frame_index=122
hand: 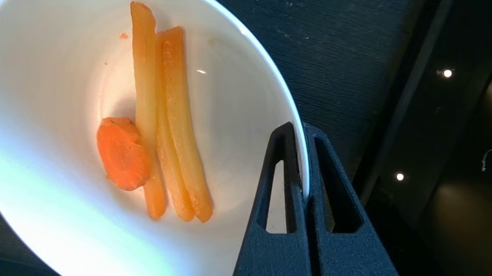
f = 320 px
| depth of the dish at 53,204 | 15 cm |
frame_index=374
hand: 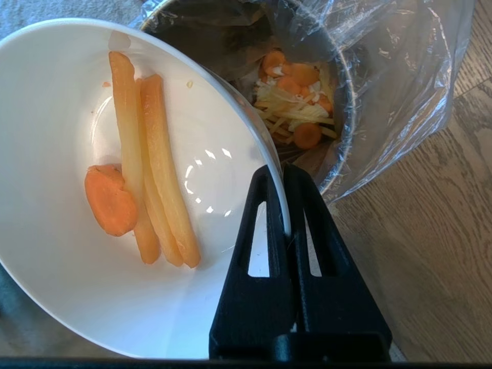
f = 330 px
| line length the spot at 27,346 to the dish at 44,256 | 117 cm |
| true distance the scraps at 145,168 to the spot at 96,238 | 5 cm |
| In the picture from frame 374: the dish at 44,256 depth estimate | 14 cm |
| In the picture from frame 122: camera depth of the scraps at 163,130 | 15 cm |
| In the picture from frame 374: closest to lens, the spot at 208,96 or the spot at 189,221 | the spot at 208,96 |
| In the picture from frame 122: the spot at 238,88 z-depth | 14 cm |
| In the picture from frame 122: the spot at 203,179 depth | 16 cm |
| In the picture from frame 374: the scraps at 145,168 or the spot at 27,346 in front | the scraps at 145,168 |
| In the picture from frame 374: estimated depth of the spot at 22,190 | 13 cm |
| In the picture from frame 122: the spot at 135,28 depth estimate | 13 cm |
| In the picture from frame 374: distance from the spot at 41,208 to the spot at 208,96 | 8 cm |
